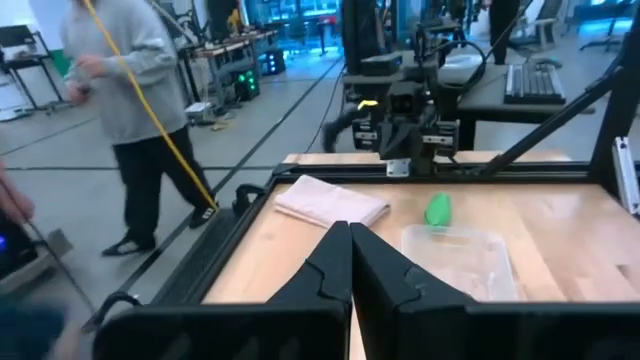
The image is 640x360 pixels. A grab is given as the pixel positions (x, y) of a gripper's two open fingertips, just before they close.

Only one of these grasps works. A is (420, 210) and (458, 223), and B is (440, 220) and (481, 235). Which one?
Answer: A

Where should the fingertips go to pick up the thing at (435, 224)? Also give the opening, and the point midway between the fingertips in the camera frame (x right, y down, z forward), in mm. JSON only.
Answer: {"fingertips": [[420, 214], [455, 219]], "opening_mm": 67, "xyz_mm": [224, 65, 631]}

